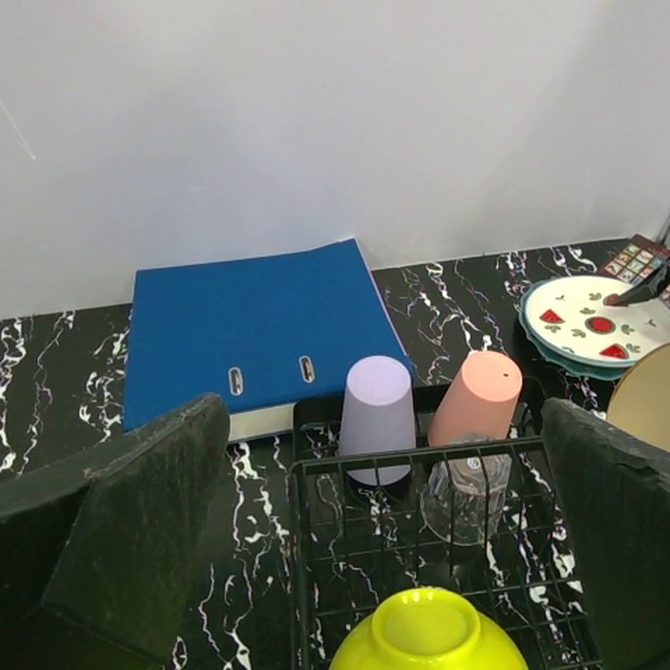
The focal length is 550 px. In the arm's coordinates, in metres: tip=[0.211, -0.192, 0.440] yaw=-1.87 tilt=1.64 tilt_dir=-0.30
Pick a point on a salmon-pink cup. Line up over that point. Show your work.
Salmon-pink cup: pixel (478, 405)
Spot straight below the gripper: (370, 608)
Error right in the picture ≈ 0.097 m
Error up in the picture ≈ 0.227 m
Picture right, in the arm's axes = (cos(yaw), sin(yaw)) = (cos(-1.87), sin(-1.87)) = (-0.295, -0.956)
Picture up, in the arm's axes = (-sin(yaw), cos(yaw)) = (0.956, -0.295)
Move = error right * picture right + error up * picture up = 0.097 * (-0.295, -0.956) + 0.227 * (0.956, -0.295) = (0.188, -0.160) m
Goal = tip + move = (0.211, -0.192) + (0.188, -0.160) = (0.399, -0.352) m
Length of the move = sqrt(0.188^2 + (-0.160)^2) = 0.247 m
Lined up already (within 0.02 m)? 0.247 >= 0.02, so no
